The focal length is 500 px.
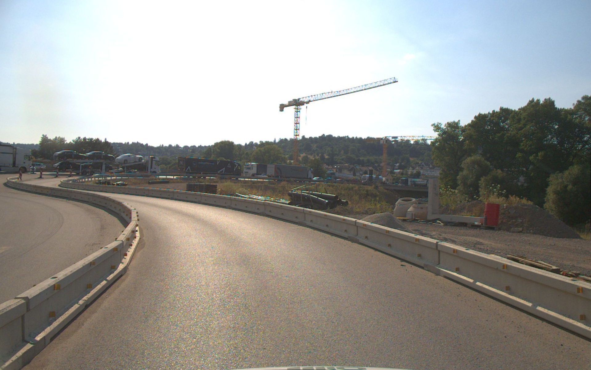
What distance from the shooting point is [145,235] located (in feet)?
45.1

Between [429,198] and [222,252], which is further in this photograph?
[429,198]

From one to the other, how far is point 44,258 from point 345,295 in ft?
21.2

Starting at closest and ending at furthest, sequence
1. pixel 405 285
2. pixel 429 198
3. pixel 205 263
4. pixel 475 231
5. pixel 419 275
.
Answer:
1. pixel 405 285
2. pixel 419 275
3. pixel 205 263
4. pixel 475 231
5. pixel 429 198

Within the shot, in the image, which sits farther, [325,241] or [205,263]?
[325,241]

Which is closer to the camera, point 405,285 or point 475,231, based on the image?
point 405,285

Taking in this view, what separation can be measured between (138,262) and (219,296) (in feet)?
10.9

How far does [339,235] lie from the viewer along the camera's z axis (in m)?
13.3

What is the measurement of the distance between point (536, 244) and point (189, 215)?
12.4 meters

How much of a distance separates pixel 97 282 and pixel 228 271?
2.33 metres

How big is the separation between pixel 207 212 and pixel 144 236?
24.6 ft

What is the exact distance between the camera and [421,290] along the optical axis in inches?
277

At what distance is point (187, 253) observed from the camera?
408 inches

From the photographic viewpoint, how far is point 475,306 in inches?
242

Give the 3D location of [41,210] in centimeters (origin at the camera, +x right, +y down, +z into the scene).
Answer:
(-1185, 122, 2275)

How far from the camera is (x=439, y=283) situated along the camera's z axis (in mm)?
7469

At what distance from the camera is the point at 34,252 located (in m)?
10.6

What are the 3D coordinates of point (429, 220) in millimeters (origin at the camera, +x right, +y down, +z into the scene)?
(5967, 1709, 22915)

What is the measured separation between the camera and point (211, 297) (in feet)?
21.6

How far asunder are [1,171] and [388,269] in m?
83.1

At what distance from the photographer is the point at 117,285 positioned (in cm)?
725

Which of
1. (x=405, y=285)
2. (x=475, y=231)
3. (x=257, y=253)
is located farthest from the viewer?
(x=475, y=231)

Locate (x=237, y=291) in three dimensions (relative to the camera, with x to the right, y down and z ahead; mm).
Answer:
(-866, 1434, 6828)
